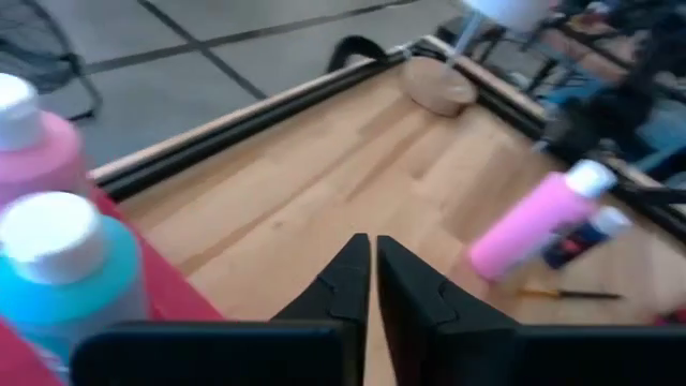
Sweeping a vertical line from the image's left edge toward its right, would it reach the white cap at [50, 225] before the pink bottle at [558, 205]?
Yes.
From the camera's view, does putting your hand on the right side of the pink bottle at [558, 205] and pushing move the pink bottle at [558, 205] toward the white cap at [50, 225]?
Yes.
